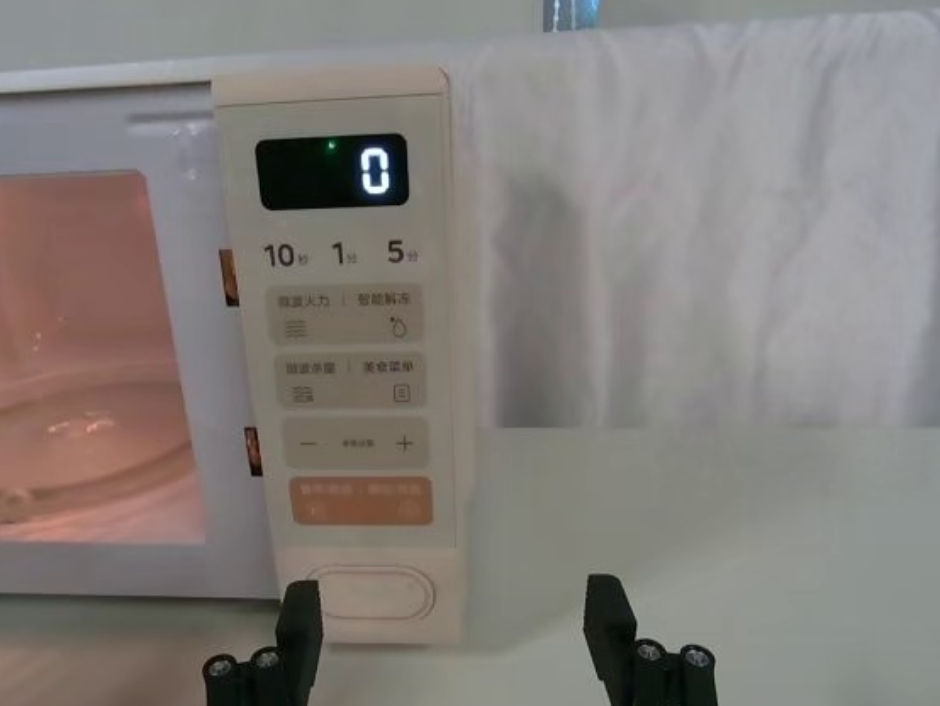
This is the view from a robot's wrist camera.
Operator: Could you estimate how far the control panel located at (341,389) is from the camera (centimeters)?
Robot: 25.9 centimeters
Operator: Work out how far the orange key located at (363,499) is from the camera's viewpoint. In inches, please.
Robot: 10.8 inches
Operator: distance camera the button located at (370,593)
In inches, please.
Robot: 11.5 inches
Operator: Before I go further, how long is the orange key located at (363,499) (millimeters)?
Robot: 59 millimeters
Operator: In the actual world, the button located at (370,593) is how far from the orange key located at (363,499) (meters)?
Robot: 0.047 meters
